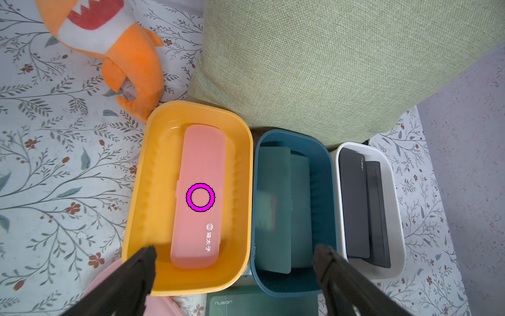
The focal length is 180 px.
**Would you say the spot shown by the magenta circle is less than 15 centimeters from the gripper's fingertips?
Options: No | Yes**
No

